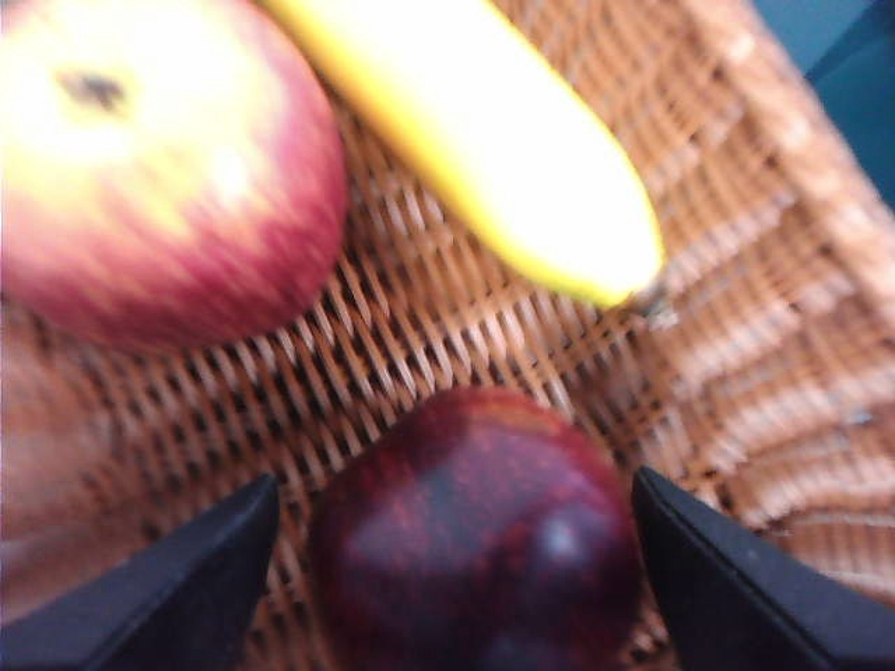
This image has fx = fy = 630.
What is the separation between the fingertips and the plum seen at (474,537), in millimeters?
25 mm
